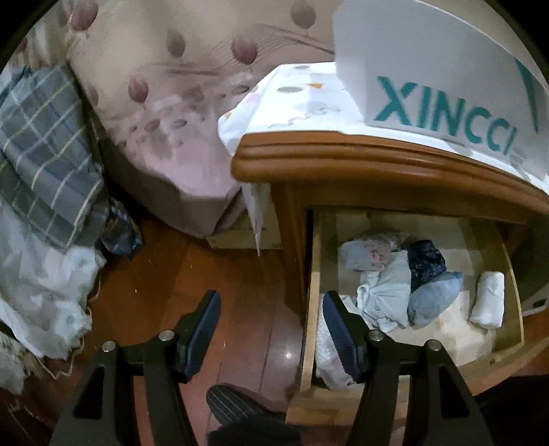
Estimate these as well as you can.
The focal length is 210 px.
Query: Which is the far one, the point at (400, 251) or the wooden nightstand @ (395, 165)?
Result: The point at (400, 251).
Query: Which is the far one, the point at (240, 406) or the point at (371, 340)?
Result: The point at (240, 406).
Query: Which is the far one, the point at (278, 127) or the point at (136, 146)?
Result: The point at (136, 146).
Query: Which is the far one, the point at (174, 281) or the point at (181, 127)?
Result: The point at (174, 281).
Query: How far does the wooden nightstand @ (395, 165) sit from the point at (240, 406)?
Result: 50.2 cm.
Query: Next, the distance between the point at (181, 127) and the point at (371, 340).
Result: 57.0 cm.
